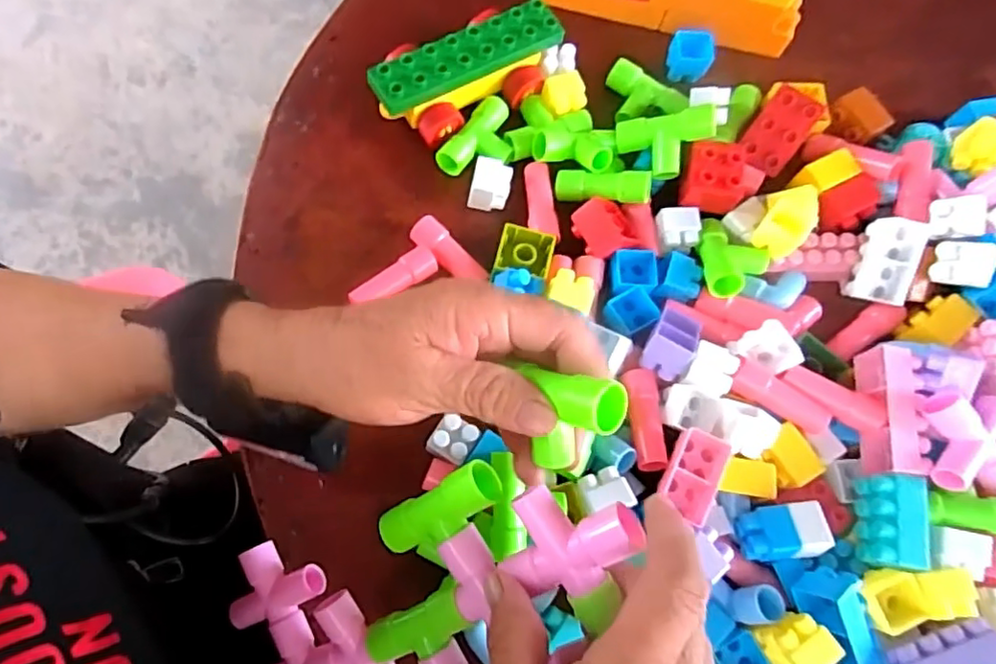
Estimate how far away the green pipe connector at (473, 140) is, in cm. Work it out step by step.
Edge pixels: (508, 105), (446, 174)
Real span ≈ 6.1 cm
Span in the image = √((508 − 446)² + (174 − 105)²) = 93 px
Focal length ≈ 610 px
Distance = focal length × real span / span in the image = 610 × 6.1 / 93 = 40.0 cm
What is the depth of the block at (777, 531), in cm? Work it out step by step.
Edge pixels: (735, 538), (830, 527)
Real span ≈ 5.0 cm
Span in the image = √((830 − 735)² + (538 − 527)²) = 96 px
Distance = focal length × real span / span in the image = 610 × 5.0 / 96 = 31.8 cm
